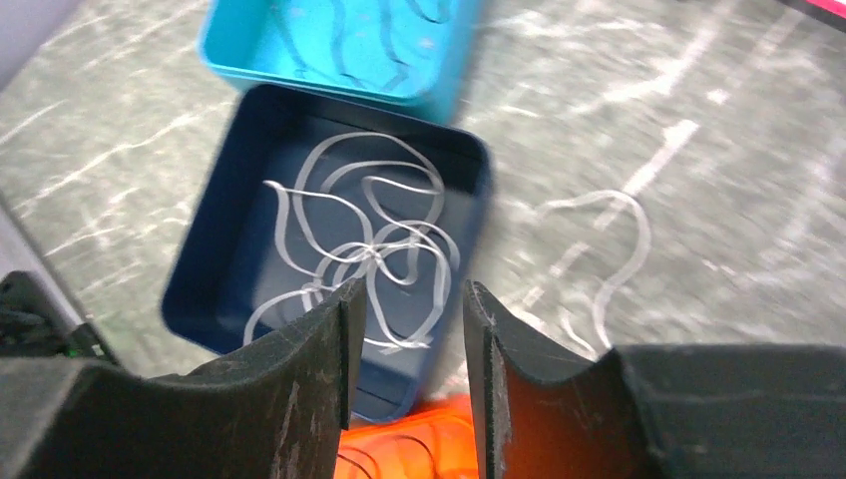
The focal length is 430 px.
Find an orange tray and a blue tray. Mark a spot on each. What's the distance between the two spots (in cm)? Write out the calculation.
Orange tray: at (421, 448), depth ~ 29.1 cm
Blue tray: at (377, 52), depth ~ 34.8 cm
Offset in the image plane ~ 29.4 cm
Depth offset = 34.8 - 29.1 = 5.7 cm
Total distance = sqrt(offset in the image plane**2 + depth offset**2) = sqrt(29.4**2 + 5.7**2) = 29.9 cm
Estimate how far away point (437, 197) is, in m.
0.32
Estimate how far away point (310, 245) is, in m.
0.33
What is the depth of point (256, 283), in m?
0.34
